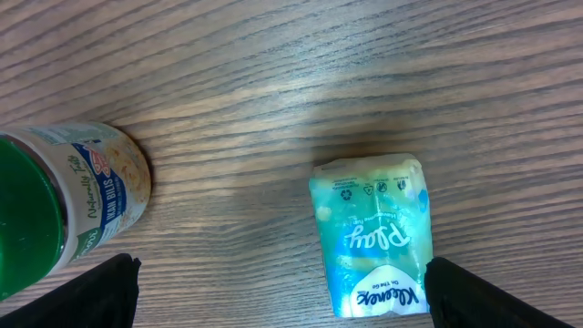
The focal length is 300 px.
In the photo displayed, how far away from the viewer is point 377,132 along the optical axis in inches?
5.91

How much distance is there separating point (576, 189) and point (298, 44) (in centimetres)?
15.2

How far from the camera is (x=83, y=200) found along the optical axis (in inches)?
4.81

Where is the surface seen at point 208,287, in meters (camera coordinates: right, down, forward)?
(-0.050, 0.077, 0.183)

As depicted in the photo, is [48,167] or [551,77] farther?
[551,77]

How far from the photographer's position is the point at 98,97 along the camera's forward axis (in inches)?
6.67

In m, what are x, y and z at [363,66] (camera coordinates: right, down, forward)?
(0.037, -0.048, 0.145)

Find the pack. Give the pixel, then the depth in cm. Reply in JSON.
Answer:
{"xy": [373, 231], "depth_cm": 13.1}

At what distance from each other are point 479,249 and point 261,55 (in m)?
0.15

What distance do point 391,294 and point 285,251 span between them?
0.200ft

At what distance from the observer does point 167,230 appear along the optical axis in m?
0.18

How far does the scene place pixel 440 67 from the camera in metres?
0.14

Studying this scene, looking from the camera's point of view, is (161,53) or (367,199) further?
(161,53)

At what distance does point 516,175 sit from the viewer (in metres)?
0.14

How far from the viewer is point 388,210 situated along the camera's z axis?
0.13 m

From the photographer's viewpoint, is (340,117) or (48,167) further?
(340,117)

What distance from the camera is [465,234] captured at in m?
0.15

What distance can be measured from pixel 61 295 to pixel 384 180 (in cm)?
11.3
